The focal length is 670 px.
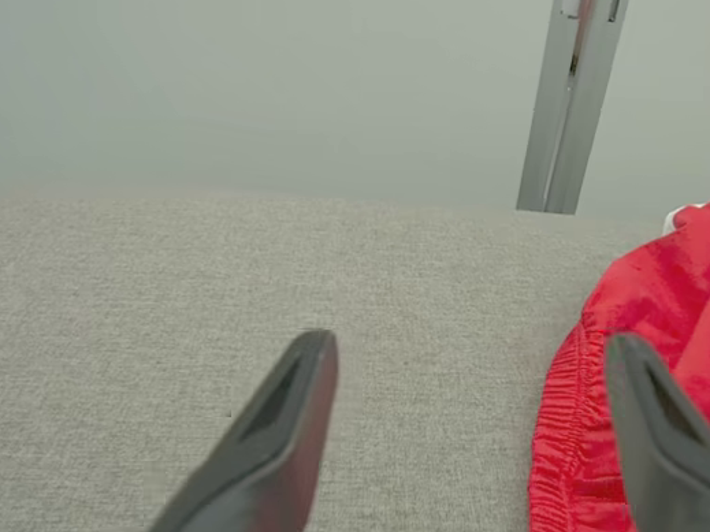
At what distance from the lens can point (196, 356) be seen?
0.303 metres

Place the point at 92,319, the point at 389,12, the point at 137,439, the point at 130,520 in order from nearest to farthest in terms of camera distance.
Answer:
the point at 130,520
the point at 137,439
the point at 92,319
the point at 389,12

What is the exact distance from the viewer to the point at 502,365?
300 mm

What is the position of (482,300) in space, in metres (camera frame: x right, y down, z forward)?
(0.068, 0.018, 0.350)

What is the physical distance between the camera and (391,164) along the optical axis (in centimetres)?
79.4

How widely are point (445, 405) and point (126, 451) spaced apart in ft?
0.409

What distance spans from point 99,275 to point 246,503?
0.315 metres

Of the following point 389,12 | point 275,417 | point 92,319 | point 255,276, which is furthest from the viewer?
point 389,12

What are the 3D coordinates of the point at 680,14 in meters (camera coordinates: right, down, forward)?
(0.350, -0.274, 0.692)

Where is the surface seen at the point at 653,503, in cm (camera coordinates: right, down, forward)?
(3.7, 3.0, 7.6)

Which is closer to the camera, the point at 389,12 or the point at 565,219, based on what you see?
the point at 565,219

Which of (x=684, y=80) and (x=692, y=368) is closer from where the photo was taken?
(x=692, y=368)

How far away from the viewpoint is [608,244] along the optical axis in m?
0.432

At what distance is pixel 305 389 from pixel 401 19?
68.5cm

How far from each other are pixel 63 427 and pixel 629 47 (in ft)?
2.230

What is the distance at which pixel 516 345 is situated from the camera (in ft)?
1.029

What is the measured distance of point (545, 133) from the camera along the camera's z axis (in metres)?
0.764

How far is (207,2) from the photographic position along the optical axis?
72.4 centimetres

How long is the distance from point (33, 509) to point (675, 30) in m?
0.737

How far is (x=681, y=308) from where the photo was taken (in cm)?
29.8

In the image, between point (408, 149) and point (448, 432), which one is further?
point (408, 149)

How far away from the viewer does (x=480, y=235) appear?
432mm

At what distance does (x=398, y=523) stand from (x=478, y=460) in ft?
0.142
